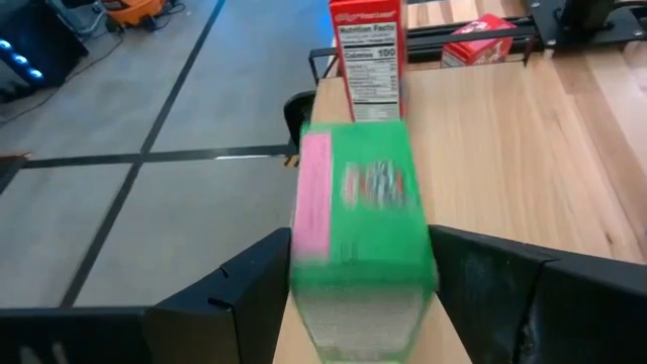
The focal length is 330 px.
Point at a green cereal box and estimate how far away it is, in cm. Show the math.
Position in the image: (361, 228)
Edges: (291, 242), (430, 242)
Size in pixels = 430 - 291 = 139 px
Real size ~ 4.0 cm
Distance from the camera = focal length * real size / size in pixels = 330 * 4.0 / 139 = 9.5 cm
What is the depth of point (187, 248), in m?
1.397
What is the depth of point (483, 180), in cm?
24.0
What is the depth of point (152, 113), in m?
2.077
